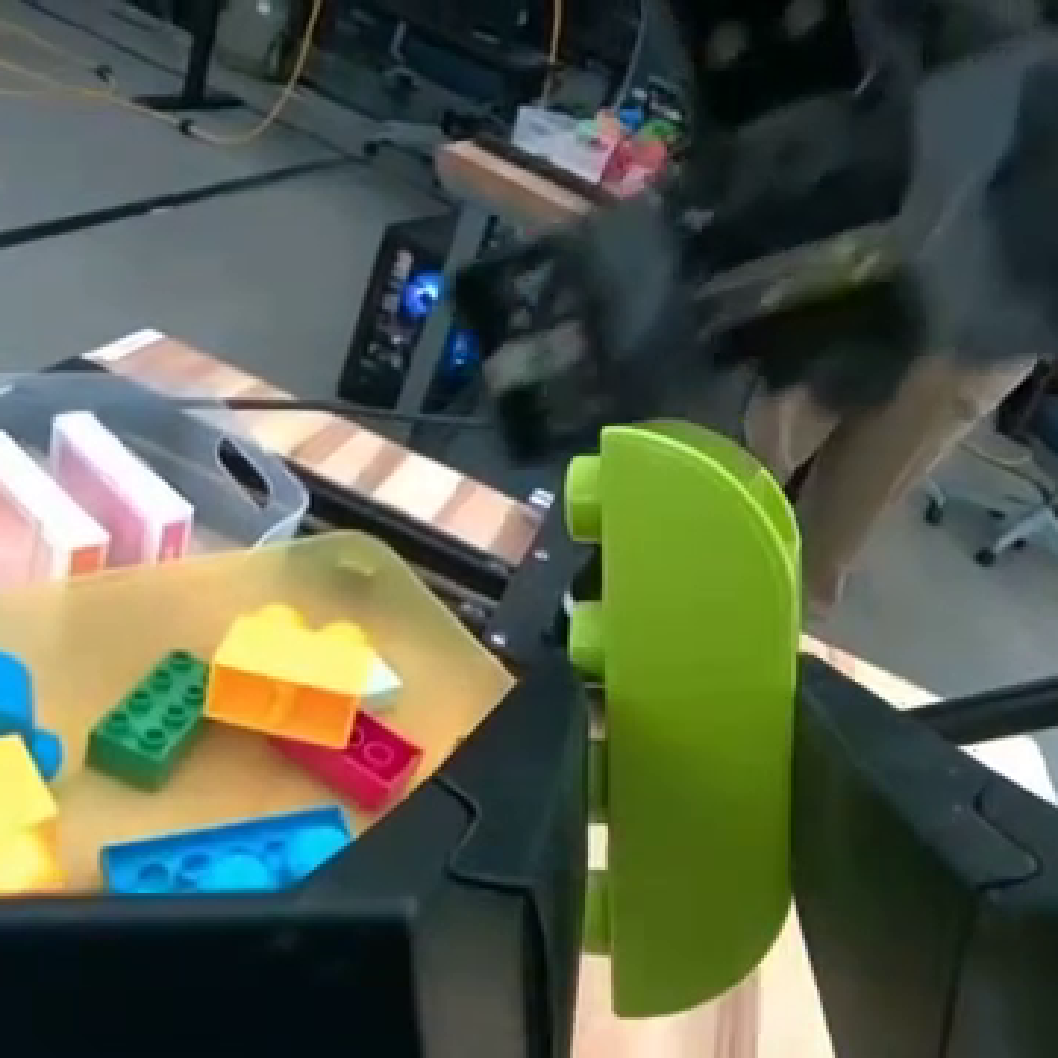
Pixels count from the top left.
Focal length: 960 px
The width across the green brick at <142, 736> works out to 3.5 centimeters.
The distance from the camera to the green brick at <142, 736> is 39.5 centimeters.
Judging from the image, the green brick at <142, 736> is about 6.2 centimeters long.
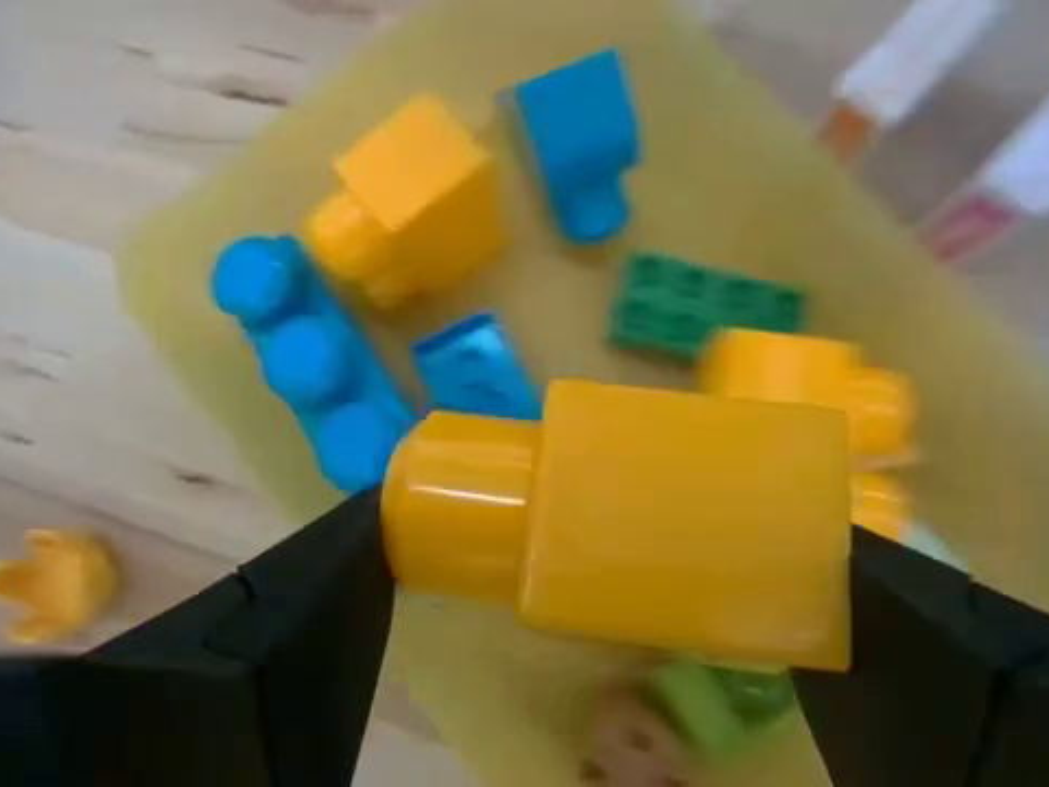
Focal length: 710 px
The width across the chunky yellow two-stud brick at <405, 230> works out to 6.1 centimeters.
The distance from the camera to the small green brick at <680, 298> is 24.4 centimeters.
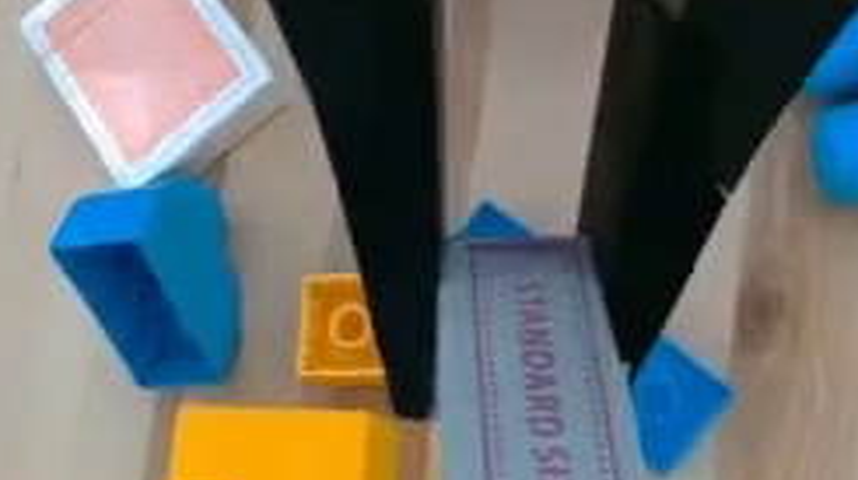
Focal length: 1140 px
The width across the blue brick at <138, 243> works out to 4.9 centimeters.
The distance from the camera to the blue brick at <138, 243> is 33.1 centimeters.
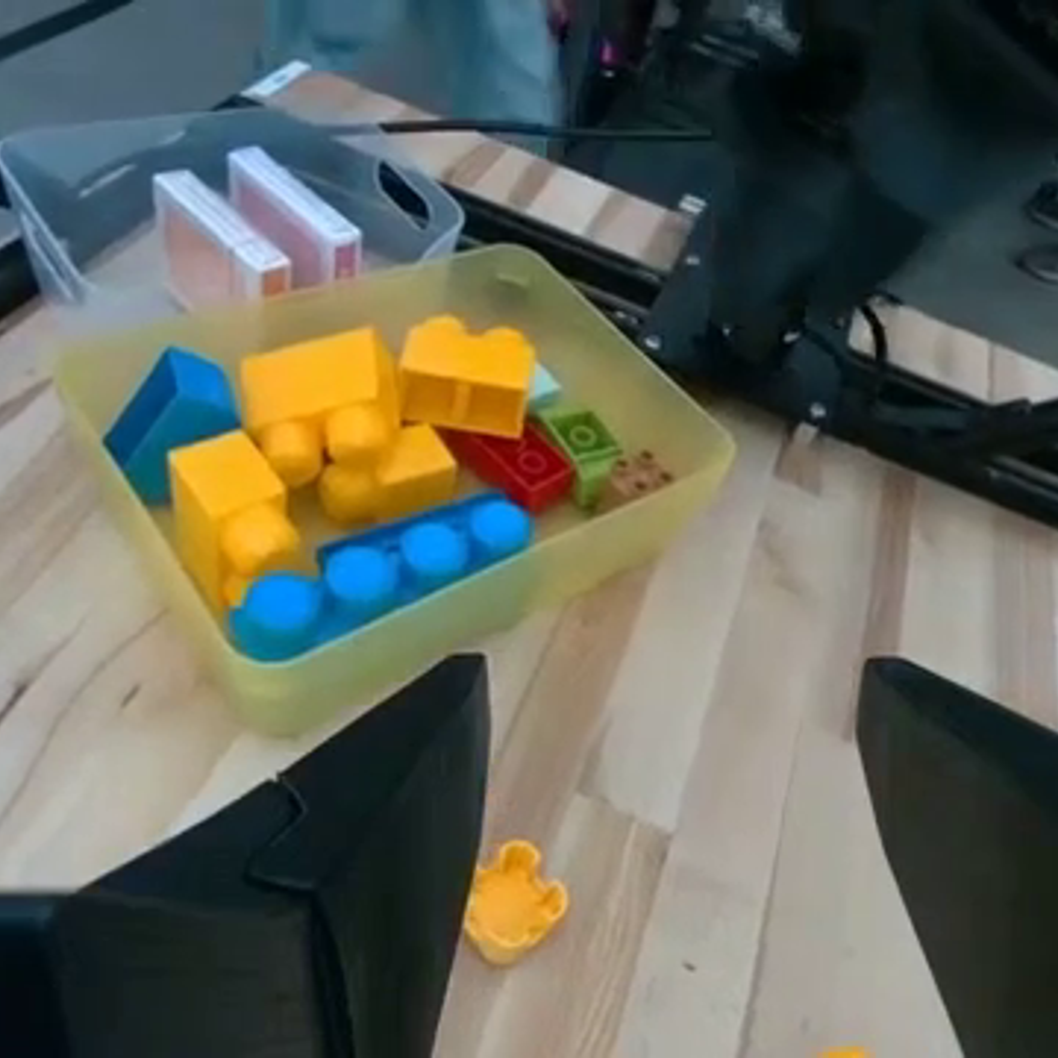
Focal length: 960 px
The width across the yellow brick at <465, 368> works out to 6.2 centimeters.
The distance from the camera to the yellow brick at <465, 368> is 46.2 centimeters.
